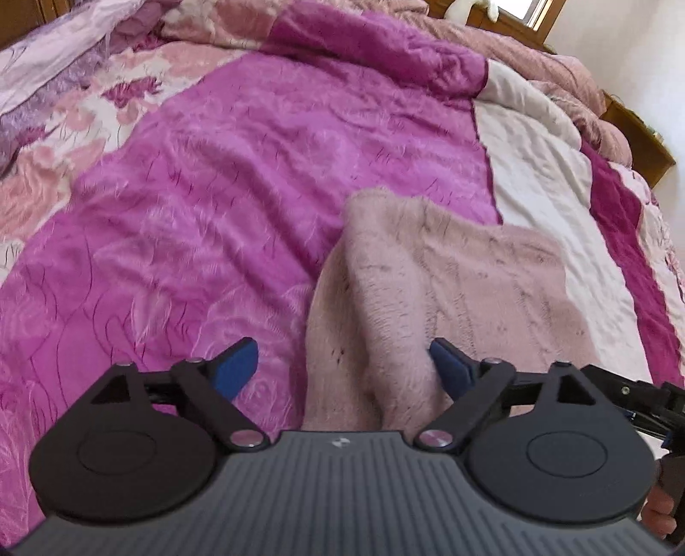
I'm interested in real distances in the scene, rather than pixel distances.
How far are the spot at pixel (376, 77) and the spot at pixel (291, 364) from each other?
Around 46 cm.
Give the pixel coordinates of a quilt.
(214, 192)
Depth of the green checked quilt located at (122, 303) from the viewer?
I can't tell, because I don't see any green checked quilt.
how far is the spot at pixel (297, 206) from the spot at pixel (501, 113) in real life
They're about 50 cm apart.
